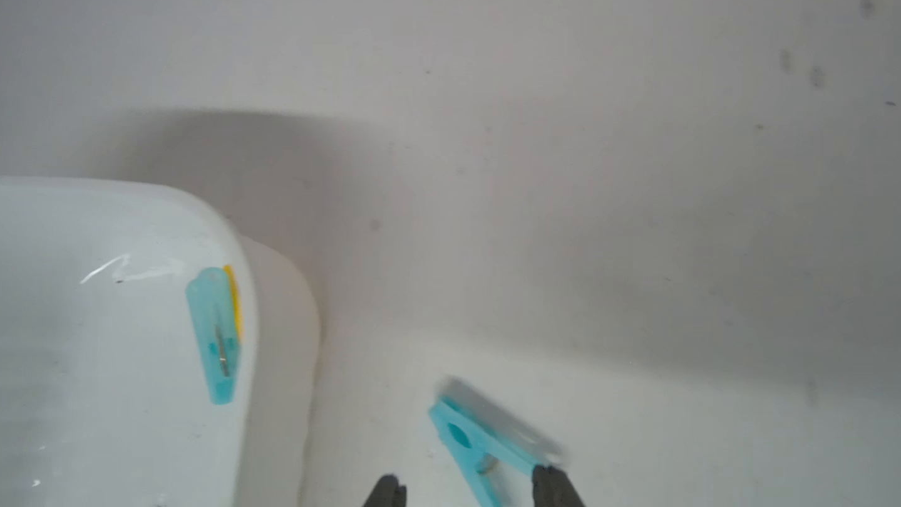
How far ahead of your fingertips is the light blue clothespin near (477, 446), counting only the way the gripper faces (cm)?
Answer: 5.3 centimeters in the pointing direction.
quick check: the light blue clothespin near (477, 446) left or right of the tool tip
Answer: Should be right.
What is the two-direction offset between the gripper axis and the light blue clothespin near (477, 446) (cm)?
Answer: It's 1.6 centimeters to the right and 5.4 centimeters down in the gripper's frame.
